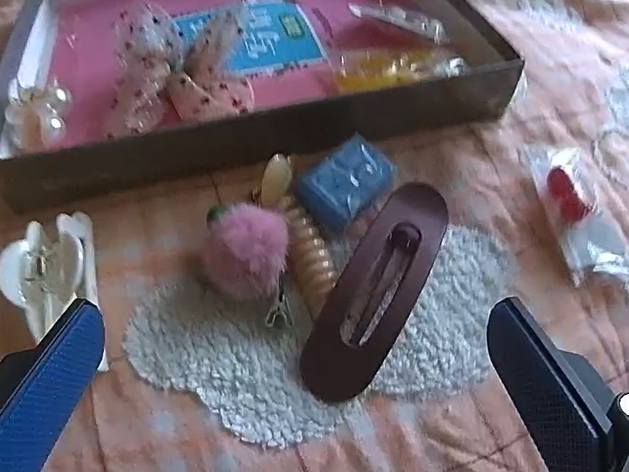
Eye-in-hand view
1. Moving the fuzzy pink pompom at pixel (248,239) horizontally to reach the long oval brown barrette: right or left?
Right.
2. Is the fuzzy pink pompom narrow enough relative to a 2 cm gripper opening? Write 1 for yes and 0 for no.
0
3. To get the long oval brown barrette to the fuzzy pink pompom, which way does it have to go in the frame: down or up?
Up.
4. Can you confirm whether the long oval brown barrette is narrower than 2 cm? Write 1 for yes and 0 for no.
0
